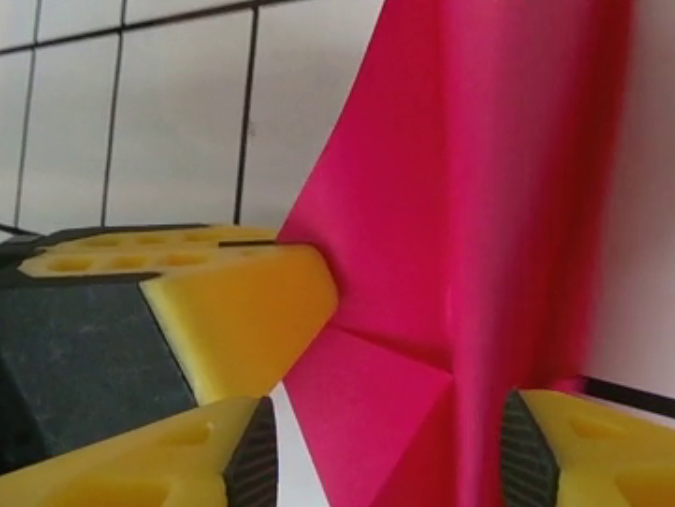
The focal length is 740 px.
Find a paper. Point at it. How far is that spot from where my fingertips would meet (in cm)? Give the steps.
Where the fingertips would meet: at (389, 432), depth ≈ 9.3 cm
Paper: at (520, 118), depth ≈ 15.6 cm
Forward = object depth - fingertip depth = 15.6 - 9.3 = 6.3 cm
Right of the fingertips ≈ 2.9 cm
Down from the fingertips ≈ -4.3 cm
Total distance = √(forward² + right² + down²) = √(6.3² + 2.9² + (-4.3)²) = 8.2 cm
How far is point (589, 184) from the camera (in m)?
0.162
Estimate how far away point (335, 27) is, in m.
0.229
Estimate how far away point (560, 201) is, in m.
0.160
